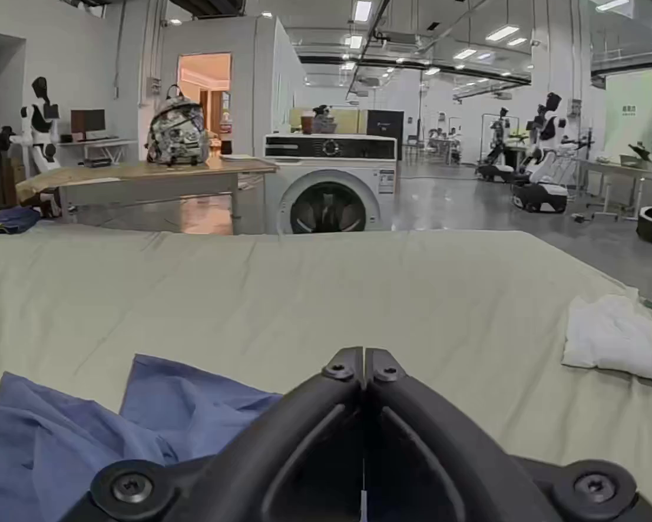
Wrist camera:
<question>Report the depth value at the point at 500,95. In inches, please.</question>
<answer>Approximately 250.9 inches.</answer>
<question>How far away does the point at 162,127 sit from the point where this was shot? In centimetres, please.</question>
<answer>About 120.3 centimetres from the camera.</answer>
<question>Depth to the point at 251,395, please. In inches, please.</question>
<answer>Its depth is about 15.2 inches.</answer>
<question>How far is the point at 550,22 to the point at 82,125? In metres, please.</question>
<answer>Roughly 8.668 metres.</answer>
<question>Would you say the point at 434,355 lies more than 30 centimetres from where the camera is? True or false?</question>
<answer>true</answer>
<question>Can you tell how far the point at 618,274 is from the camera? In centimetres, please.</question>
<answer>Looks like 194.3 centimetres.</answer>
